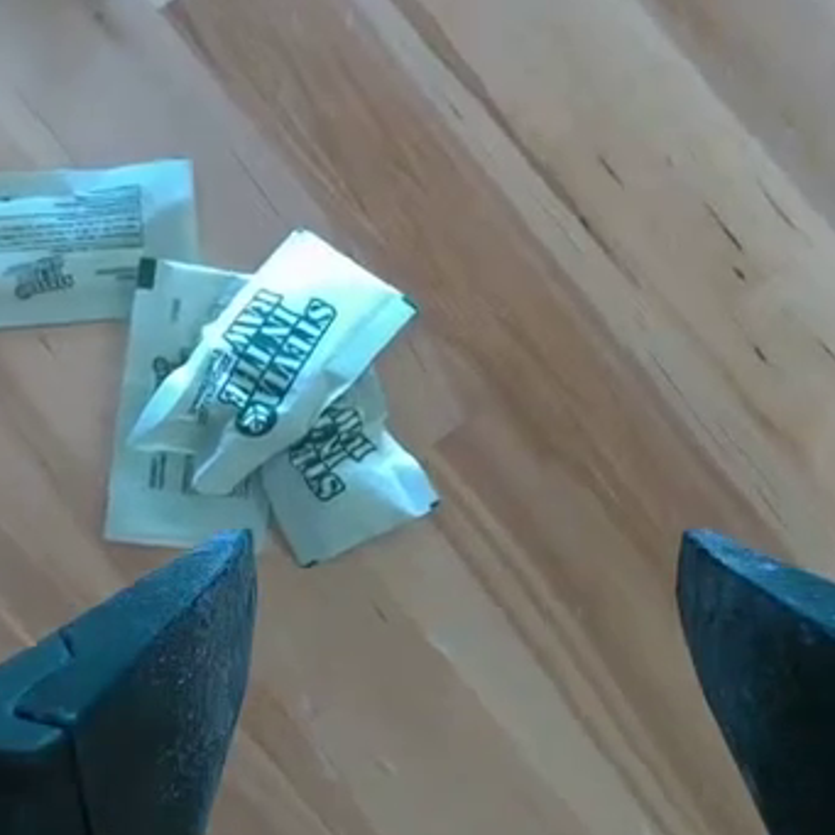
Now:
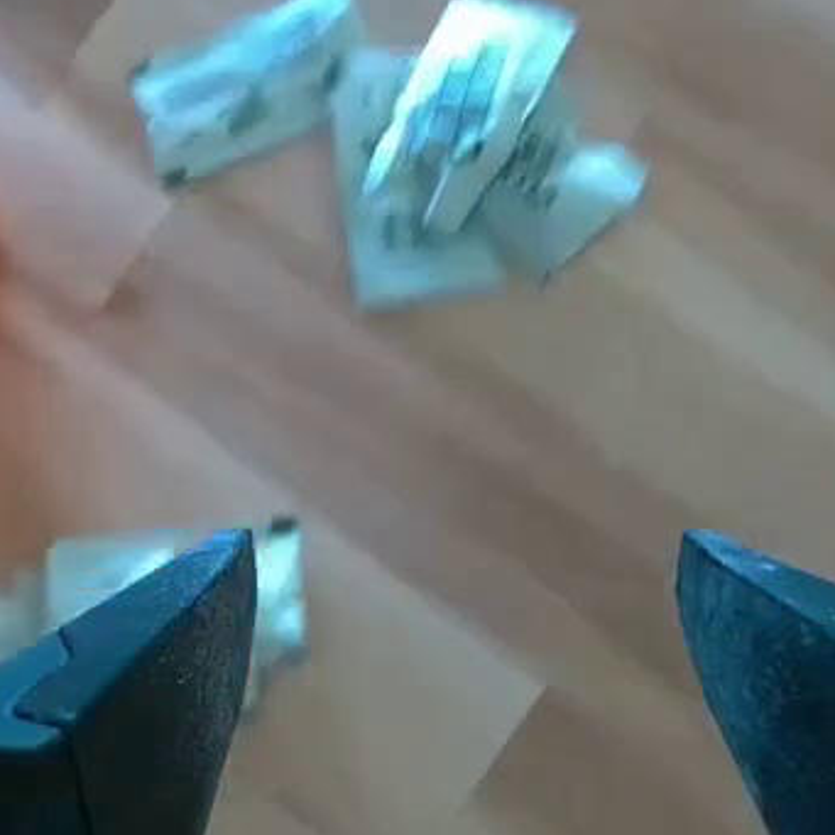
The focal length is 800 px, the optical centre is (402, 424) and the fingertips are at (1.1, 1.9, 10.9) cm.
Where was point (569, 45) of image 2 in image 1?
[399, 333]
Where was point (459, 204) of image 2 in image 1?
[235, 470]
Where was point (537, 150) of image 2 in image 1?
[334, 436]
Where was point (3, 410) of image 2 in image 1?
out of view
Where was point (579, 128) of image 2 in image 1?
[386, 423]
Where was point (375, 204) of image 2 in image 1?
[144, 446]
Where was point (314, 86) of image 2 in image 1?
[125, 274]
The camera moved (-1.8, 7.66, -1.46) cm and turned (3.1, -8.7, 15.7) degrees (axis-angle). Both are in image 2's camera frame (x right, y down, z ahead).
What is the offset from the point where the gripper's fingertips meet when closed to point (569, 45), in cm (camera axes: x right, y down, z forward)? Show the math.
Match in image 1: (399, 333)
Lens distortion: small
Corrected for the turn = (399, 333) rotated by (-3.1, 8.7, -15.7) degrees = (501, 363)
Disparity in y = 363 - 45 = 318 px
Pixels from centre = 363 - 424 = -61 px
Depth = (focal length × move down - pixels from centre × move ahead) / disparity = (800 × 7.66 - (-61) × (-1.46)) / 318 = (6128 - 89.06) / 318 = 6038.94 / 318 = 19.0 cm
Right of the camera = (x - centre x) × depth / focal length = (569 - 402) × 19.0 / 800 = 4.0 cm
Down from the camera = (y - centre y) × depth / focal length = (45 - 424) × 19.0 / 800 = -9.0 cm
Offset = (right, down, depth) - fingertips = (4.0, -9.0, 19.0) - (1.1, 1.9, 10.9) = (2.9, -10.9, 8.1) cm
Would closing now pinch that exact spot? no
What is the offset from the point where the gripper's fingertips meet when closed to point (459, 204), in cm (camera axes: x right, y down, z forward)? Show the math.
Match in image 1: (235, 470)
Lens distortion: small
Corrected for the turn = (235, 470) rotated by (-3.1, 8.7, -15.7) degrees = (381, 539)
Disparity in y = 539 - 204 = 335 px
Pixels from centre = 539 - 424 = 115 px
Depth = (focal length × move down - pixels from centre × move ahead) / disparity = (800 × 7.66 - 115 × (-1.46)) / 335 = (6128 - (-167.9)) / 335 = 6295.9 / 335 = 18.8 cm
Right of the camera = (x - centre x) × depth / focal length = (459 - 402) × 18.8 / 800 = 1.3 cm
Down from the camera = (y - centre y) × depth / focal length = (204 - 424) × 18.8 / 800 = -5.2 cm
Offset = (right, down, depth) - fingertips = (1.3, -5.2, 18.8) - (1.1, 1.9, 10.9) = (0.2, -7.1, 7.9) cm
Would closing now pinch that exact spot? no
